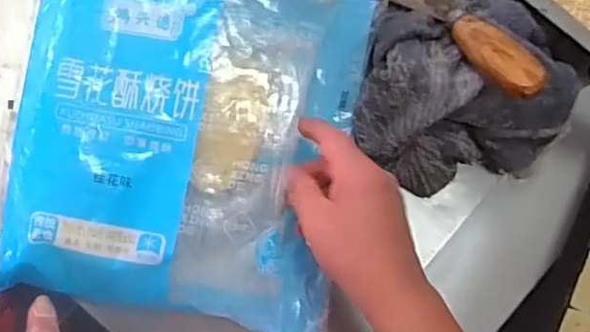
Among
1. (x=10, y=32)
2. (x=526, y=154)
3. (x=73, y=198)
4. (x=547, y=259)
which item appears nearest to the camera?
(x=73, y=198)

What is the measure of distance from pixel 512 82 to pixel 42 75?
1.145 ft

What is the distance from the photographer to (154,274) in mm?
417

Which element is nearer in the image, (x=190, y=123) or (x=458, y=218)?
(x=190, y=123)

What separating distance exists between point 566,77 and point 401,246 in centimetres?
22.2

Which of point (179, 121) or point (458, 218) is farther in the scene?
point (458, 218)

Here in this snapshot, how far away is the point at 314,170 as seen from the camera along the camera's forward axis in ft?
1.507

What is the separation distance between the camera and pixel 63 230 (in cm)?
40.4

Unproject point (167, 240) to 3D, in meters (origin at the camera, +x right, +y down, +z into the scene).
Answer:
(-0.094, 0.055, 0.415)

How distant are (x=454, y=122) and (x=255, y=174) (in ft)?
0.593

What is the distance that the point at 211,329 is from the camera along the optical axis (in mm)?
460

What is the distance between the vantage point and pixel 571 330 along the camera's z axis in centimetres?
58.0

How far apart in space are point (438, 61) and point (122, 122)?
9.79 inches

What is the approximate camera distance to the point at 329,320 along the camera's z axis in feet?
1.600

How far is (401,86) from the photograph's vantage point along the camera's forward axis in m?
0.478

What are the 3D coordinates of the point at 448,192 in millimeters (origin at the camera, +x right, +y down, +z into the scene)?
(132, 25, 536)

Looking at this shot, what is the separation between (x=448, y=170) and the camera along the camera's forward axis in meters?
0.511

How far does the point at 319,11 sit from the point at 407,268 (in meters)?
0.210

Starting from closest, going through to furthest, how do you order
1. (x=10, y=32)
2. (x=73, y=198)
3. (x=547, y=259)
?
(x=73, y=198) < (x=10, y=32) < (x=547, y=259)

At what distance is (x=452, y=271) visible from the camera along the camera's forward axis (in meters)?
0.661

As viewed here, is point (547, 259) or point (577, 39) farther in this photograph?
point (547, 259)

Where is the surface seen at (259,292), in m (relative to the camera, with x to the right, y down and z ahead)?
(-0.029, 0.099, 0.449)

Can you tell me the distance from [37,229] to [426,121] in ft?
1.015
